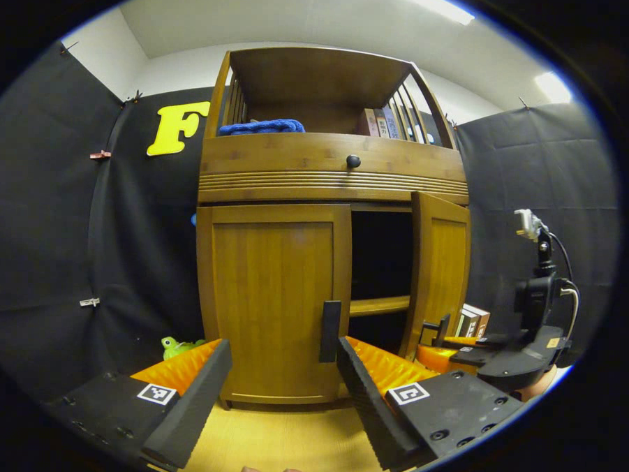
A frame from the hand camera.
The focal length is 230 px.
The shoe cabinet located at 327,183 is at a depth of 0.394 m.
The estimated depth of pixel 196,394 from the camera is 0.067 m.
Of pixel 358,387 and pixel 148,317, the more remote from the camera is pixel 148,317.
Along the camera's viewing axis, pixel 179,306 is 0.751 m out.
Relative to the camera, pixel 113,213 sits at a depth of 0.655 m.
